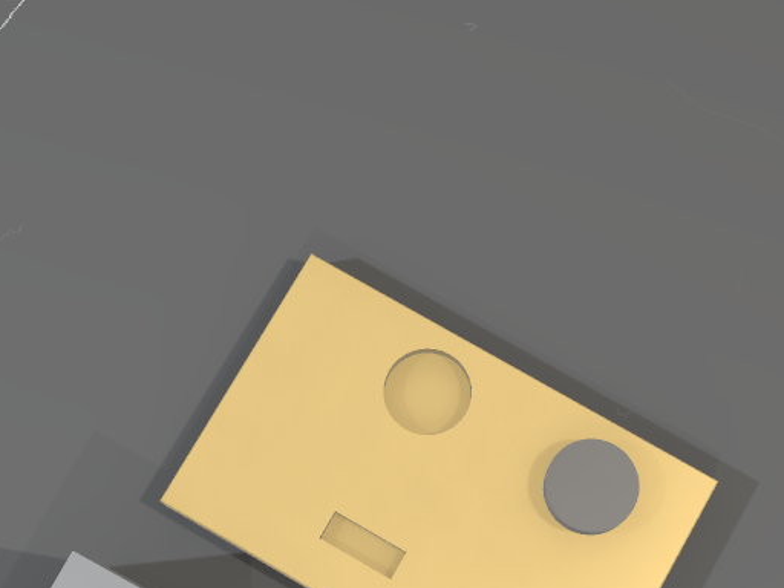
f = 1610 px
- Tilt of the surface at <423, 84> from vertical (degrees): 90°
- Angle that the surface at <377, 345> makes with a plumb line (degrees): 90°
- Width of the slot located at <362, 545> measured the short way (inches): 0.4 inches
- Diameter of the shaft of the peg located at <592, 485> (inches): 1.2 inches
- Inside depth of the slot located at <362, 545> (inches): 0.2 inches
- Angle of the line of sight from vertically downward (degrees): 15°
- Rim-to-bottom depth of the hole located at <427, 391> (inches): 0.3 inches
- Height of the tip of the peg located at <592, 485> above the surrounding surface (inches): 0.4 inches
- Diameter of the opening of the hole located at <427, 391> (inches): 1.2 inches
